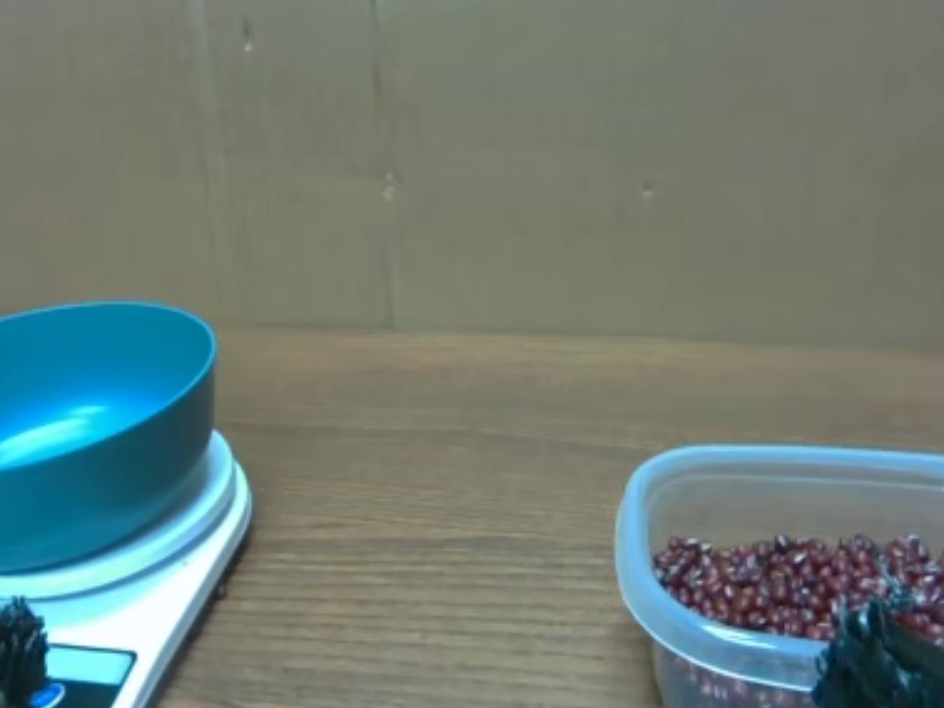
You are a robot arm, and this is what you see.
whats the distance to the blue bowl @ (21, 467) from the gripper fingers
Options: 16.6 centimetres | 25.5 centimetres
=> 25.5 centimetres
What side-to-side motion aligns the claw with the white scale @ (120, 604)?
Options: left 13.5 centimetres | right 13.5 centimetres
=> left 13.5 centimetres
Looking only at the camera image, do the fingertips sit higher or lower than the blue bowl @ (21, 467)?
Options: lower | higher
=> lower
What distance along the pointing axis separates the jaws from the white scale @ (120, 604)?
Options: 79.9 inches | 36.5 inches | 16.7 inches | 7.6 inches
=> 7.6 inches
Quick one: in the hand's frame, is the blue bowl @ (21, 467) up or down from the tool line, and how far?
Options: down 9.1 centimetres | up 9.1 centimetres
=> down 9.1 centimetres
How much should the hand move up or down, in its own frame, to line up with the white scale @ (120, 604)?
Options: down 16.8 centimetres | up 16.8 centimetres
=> down 16.8 centimetres
